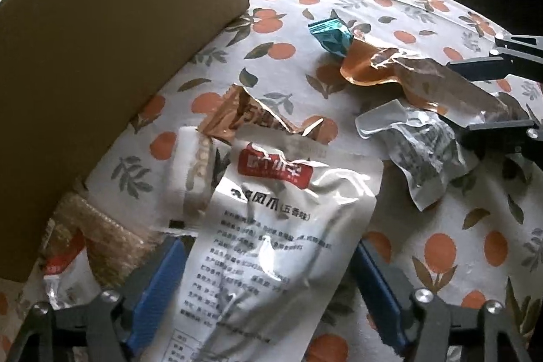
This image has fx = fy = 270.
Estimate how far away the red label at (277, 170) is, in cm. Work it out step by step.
Physical size ≈ 3.7 cm
Edge pixels: (239, 156), (309, 182)
Size in the image = √((309 - 239)² + (182 - 156)²) = 75 px
Depth = focal length × physical size / size in the image = 270 × 3.7 / 75 = 13.3 cm
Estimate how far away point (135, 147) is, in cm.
18.0
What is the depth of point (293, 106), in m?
0.182
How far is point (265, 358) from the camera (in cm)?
10.3
